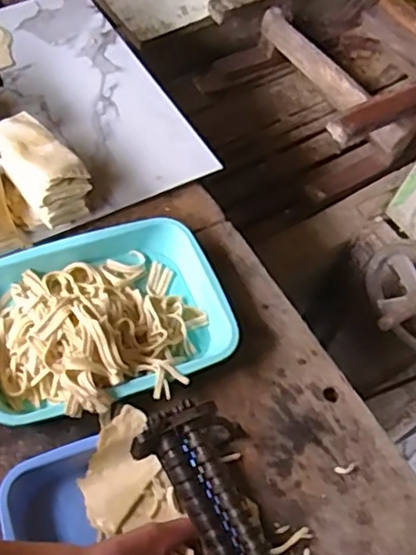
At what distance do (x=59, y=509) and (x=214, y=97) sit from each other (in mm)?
1141

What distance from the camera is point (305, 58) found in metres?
1.462

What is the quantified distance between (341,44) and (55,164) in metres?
1.163

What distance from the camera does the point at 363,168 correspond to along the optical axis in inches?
55.27

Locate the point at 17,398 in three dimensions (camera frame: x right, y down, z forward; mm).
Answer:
(-220, 141, 685)

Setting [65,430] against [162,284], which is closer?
[65,430]

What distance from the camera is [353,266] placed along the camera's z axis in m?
1.185

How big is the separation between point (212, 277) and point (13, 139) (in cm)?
30.4

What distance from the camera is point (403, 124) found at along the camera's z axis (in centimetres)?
133.4

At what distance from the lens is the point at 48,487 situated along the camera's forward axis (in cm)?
64.2

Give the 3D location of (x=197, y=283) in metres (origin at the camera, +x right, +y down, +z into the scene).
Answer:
(-0.016, 0.009, 0.794)

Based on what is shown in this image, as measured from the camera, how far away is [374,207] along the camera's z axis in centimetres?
114.1

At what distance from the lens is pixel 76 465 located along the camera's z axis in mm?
654

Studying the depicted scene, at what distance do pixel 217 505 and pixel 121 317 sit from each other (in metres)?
0.328

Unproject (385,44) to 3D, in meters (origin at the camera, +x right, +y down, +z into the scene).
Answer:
(0.415, -0.562, 1.676)

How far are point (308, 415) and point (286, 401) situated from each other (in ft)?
0.094

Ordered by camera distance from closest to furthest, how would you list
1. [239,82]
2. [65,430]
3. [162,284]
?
[65,430] → [162,284] → [239,82]

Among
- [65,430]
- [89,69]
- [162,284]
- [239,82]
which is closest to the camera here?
[65,430]

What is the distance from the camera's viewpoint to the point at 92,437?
0.645m

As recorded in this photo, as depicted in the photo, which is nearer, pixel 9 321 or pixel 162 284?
pixel 9 321

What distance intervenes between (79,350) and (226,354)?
0.168 m

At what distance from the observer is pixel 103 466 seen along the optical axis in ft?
2.129
